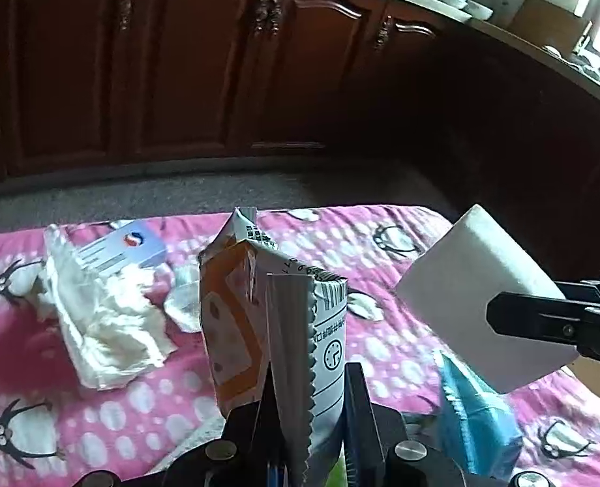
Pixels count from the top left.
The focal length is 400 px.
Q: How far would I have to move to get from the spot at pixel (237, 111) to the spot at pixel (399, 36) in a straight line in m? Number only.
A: 0.641
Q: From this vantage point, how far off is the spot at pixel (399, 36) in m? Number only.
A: 1.289
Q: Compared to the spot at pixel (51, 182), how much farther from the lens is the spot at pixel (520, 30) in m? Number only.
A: 0.480
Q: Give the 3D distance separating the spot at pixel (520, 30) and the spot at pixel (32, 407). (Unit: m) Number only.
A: 2.232
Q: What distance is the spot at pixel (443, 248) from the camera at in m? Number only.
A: 0.175
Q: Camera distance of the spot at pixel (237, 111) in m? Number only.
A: 1.269
